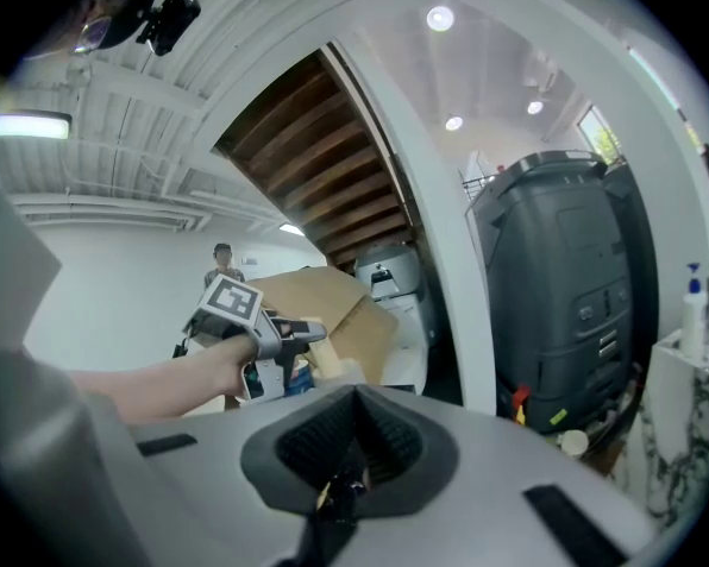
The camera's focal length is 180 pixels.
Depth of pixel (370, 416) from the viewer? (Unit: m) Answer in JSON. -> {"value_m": 0.08}
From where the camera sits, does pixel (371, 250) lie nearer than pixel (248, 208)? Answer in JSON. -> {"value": true}
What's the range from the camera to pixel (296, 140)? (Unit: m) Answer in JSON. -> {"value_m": 1.36}
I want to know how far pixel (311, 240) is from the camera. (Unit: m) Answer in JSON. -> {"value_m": 2.33}
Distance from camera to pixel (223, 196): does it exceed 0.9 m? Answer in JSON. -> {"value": true}
